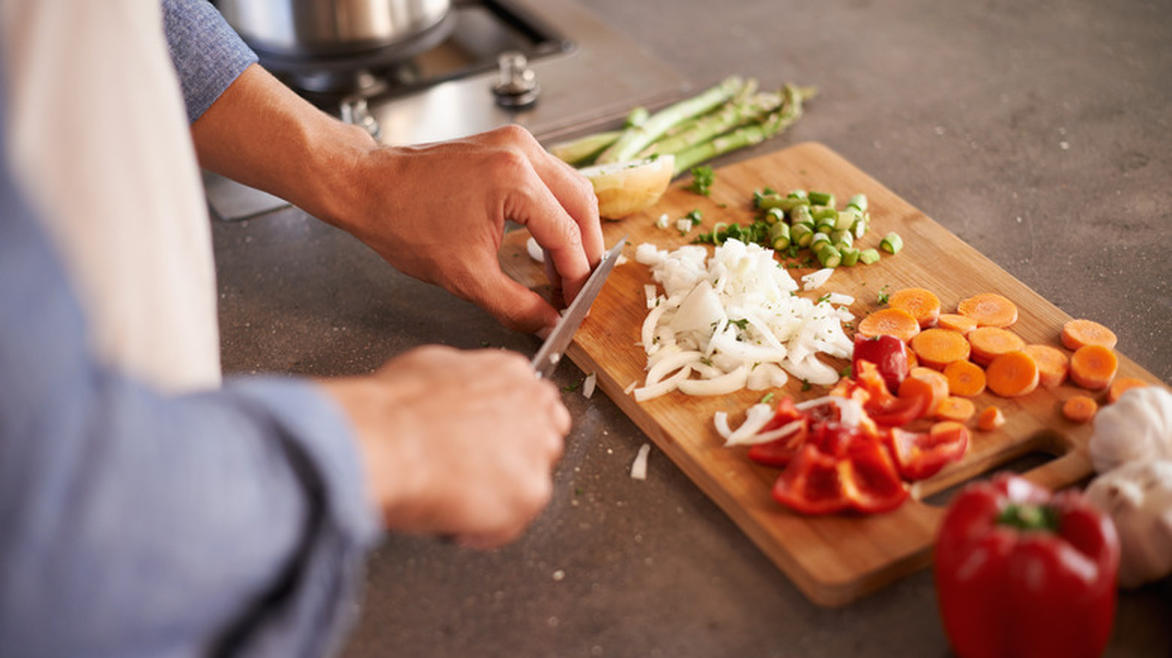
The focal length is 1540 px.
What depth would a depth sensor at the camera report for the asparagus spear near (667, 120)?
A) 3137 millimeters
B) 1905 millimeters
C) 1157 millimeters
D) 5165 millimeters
C
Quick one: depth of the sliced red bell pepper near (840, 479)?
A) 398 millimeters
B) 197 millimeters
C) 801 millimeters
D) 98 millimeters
C
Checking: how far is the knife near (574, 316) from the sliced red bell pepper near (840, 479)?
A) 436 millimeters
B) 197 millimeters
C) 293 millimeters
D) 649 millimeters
B
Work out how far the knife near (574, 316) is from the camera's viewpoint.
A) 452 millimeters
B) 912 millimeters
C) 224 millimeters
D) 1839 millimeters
B
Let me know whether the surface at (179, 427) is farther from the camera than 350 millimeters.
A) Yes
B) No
A
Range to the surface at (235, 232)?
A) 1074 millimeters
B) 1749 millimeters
A
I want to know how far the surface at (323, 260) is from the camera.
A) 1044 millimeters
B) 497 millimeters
A
